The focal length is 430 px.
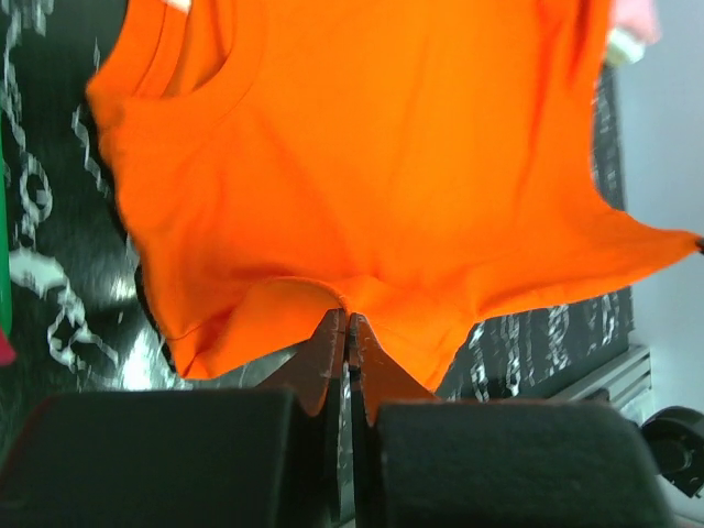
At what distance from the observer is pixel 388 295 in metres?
0.313

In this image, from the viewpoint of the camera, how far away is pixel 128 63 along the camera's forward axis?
0.223 metres

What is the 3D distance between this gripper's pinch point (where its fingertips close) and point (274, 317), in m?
0.093

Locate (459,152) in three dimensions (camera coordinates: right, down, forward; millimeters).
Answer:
(96, -106, 390)

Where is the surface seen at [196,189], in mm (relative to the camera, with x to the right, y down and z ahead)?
(-89, -44, 242)

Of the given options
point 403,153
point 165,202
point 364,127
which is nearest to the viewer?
point 165,202

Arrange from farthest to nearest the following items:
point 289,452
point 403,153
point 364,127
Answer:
1. point 403,153
2. point 364,127
3. point 289,452

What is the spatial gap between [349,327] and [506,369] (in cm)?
37.6

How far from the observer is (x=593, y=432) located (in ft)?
0.105

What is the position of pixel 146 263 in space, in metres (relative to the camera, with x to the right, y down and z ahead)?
(-0.108, -0.002, 0.222)

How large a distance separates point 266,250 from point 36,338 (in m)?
0.125

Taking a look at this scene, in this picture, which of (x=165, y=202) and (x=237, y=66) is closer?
(x=165, y=202)

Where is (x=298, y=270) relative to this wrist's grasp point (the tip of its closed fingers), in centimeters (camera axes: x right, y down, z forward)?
(-3.4, -1.8, 13.1)

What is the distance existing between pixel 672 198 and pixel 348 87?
65.3cm

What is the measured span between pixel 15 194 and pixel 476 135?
358mm

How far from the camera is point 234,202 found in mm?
258

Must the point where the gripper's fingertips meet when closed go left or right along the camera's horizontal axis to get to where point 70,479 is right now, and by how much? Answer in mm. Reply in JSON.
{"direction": "left", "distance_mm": 18}

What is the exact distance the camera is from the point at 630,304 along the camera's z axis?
695 millimetres

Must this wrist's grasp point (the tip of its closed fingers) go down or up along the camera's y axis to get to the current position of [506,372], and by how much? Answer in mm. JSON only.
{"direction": "down", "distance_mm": 91}

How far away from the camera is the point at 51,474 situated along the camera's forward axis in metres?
0.030

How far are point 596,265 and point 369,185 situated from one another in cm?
26.3

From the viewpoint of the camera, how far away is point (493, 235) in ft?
1.340

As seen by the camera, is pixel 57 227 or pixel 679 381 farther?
pixel 679 381

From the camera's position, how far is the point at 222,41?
0.252 meters

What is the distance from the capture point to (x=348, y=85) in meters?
0.311

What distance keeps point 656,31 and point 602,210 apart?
0.338 meters

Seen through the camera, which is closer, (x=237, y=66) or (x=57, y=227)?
(x=57, y=227)
